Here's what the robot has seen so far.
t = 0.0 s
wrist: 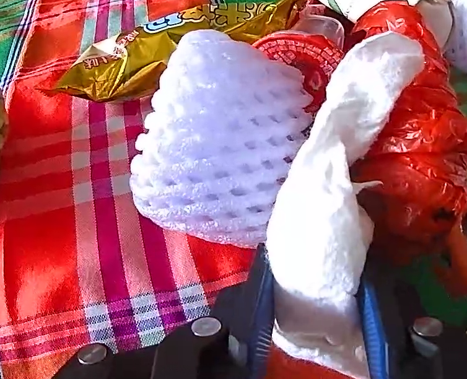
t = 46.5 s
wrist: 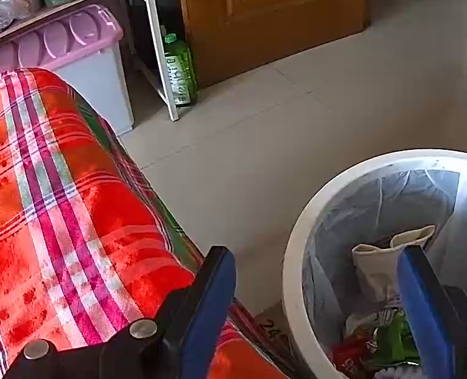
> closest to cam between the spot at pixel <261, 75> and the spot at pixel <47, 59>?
The spot at pixel <47, 59>
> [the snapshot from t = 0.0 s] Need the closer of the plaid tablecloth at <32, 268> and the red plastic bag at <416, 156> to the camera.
The red plastic bag
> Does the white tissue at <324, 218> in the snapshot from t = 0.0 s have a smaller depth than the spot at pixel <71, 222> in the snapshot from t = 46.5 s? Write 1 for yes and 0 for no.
1
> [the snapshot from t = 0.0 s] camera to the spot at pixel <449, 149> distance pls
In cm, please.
10 centimetres
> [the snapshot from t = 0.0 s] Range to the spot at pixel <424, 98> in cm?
11 centimetres
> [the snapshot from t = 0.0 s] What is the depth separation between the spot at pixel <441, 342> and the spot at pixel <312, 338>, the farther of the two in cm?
3 centimetres
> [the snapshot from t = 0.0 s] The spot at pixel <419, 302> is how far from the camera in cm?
8 centimetres
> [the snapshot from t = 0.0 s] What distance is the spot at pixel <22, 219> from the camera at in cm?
14 centimetres
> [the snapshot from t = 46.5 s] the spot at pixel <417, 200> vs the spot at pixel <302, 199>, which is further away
The spot at pixel <302, 199>
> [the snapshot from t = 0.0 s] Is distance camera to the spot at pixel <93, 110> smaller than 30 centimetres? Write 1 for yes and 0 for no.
1
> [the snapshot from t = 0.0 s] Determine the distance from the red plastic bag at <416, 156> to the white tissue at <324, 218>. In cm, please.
4 centimetres
